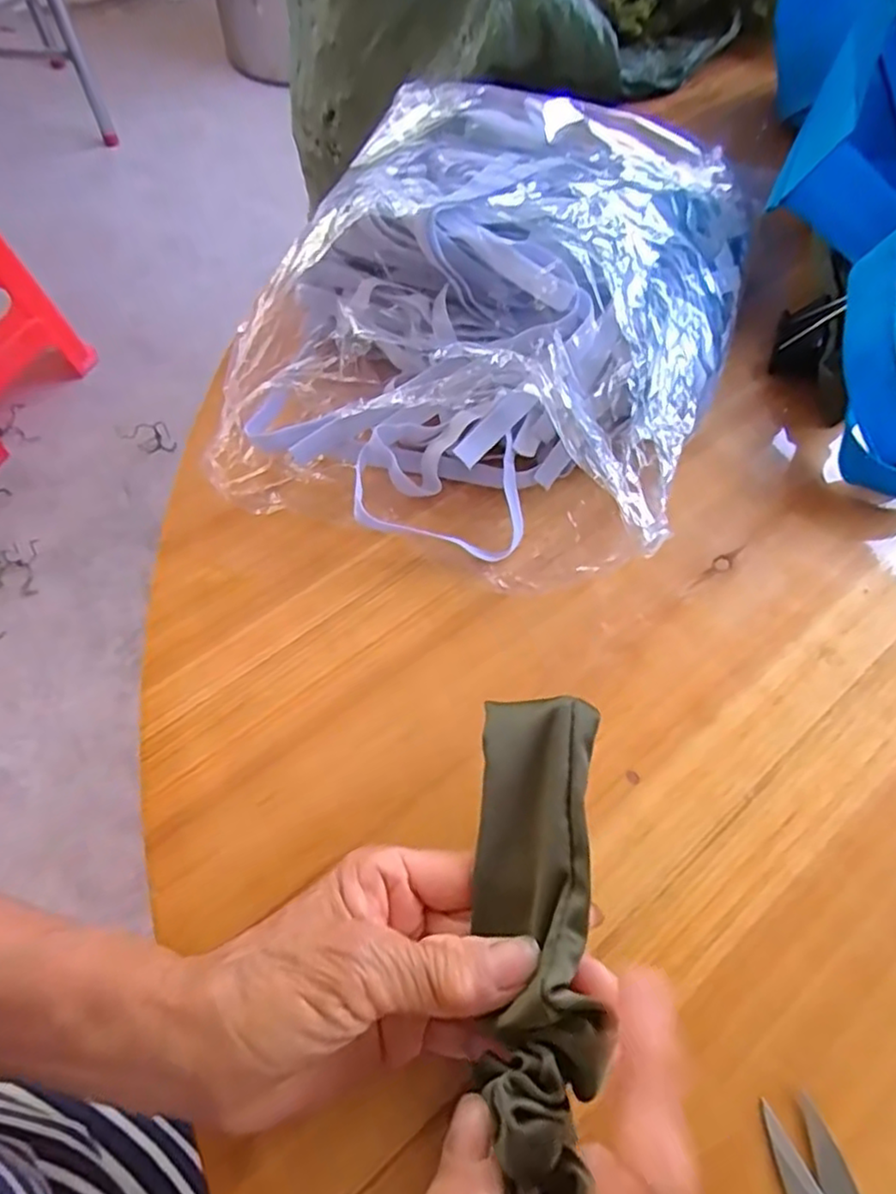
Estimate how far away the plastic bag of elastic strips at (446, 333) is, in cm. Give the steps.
Endpoints: (643, 114), (495, 583)
Physical span ≈ 27.1 cm
Span in pixels = √((643 − 495)² + (583 − 114)²) = 492 px
Focal length ≈ 650 px
Depth = focal length × physical span ÷ span in pixels = 650 × 27.1 ÷ 492 = 35.8 cm
